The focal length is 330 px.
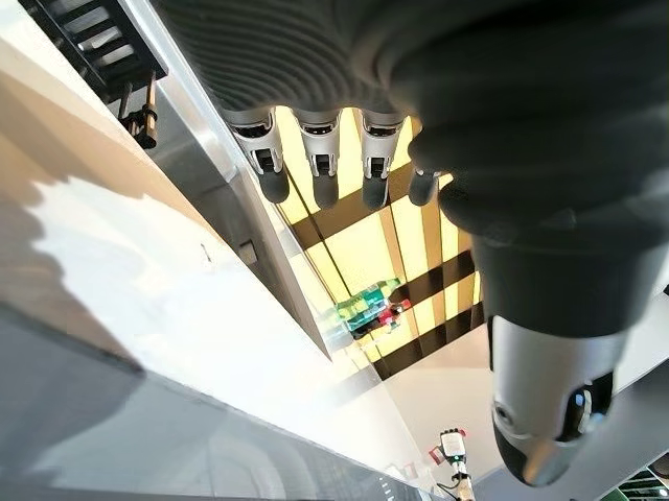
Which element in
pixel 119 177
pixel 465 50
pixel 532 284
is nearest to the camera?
pixel 465 50

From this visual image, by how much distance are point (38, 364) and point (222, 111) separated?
0.271 ft

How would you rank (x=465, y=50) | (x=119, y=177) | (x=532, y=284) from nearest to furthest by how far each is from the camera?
(x=465, y=50) → (x=532, y=284) → (x=119, y=177)

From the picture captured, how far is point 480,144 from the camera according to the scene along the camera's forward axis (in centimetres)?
5.9

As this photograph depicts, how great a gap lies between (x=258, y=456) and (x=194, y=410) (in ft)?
0.138

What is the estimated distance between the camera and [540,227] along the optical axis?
6.3 centimetres

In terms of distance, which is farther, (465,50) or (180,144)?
(180,144)

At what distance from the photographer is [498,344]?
95mm

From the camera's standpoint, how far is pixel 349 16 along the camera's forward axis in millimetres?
61

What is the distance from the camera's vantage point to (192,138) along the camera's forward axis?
0.515 m

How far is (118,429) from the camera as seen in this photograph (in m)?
0.067

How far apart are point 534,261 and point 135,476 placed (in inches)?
3.94

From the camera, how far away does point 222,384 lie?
9.3cm

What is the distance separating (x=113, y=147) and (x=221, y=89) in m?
0.045

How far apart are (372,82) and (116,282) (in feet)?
0.233

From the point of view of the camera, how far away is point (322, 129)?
14.1 cm

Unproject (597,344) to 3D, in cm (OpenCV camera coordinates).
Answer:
(6.0, 1.8, 7.6)

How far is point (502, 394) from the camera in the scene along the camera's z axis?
11.0 centimetres

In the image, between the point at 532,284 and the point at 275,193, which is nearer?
the point at 532,284

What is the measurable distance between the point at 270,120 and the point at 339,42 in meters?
0.055

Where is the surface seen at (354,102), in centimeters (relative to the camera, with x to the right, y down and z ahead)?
(0.4, -4.4, 8.7)

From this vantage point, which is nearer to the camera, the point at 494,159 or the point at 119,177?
the point at 494,159

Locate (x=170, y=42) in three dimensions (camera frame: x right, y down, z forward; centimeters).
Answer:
(-23.0, -30.8, 44.3)
